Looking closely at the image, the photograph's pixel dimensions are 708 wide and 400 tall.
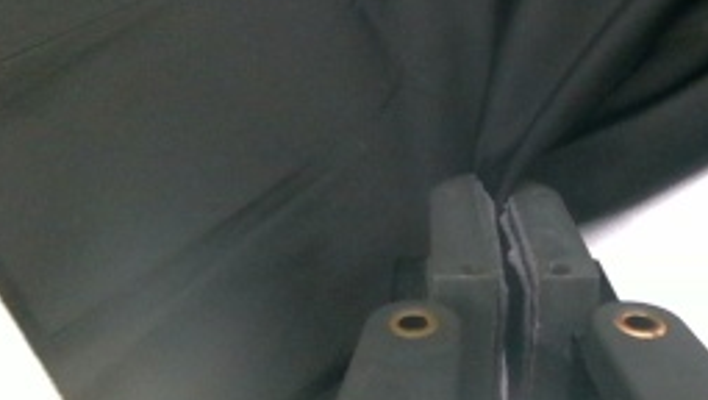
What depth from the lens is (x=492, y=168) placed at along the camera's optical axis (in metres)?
0.12

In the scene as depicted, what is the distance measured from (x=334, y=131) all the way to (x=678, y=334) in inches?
3.54

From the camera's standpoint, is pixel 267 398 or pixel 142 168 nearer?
pixel 267 398

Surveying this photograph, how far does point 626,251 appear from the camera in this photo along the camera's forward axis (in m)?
0.12

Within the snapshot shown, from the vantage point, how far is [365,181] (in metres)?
0.13

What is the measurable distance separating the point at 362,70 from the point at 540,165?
49 millimetres

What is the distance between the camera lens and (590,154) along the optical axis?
12.0 cm

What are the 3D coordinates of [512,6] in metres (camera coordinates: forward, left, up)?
(0.134, -0.037, 0.044)

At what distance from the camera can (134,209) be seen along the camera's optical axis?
0.449 ft

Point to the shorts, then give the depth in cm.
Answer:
[265, 106], 14.6 cm

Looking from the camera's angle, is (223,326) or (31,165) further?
(31,165)

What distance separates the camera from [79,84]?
161 millimetres

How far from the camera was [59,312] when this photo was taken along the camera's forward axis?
0.13 m

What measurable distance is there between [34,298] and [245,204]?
0.05 metres

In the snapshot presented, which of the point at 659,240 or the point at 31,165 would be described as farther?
the point at 31,165

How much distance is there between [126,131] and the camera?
149mm

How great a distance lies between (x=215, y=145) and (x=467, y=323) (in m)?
0.09

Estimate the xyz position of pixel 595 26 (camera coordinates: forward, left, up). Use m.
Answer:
(0.128, -0.054, 0.039)
